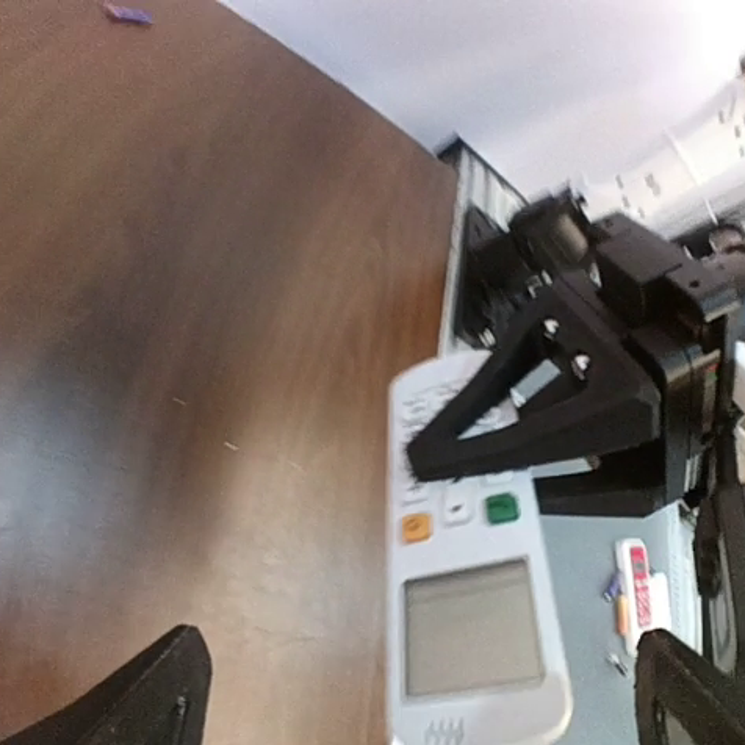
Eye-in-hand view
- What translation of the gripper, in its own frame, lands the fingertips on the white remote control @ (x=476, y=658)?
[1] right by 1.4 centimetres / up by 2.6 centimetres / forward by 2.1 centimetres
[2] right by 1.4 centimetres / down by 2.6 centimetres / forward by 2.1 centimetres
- 2
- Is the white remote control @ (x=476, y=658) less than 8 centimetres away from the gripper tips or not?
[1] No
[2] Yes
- 2
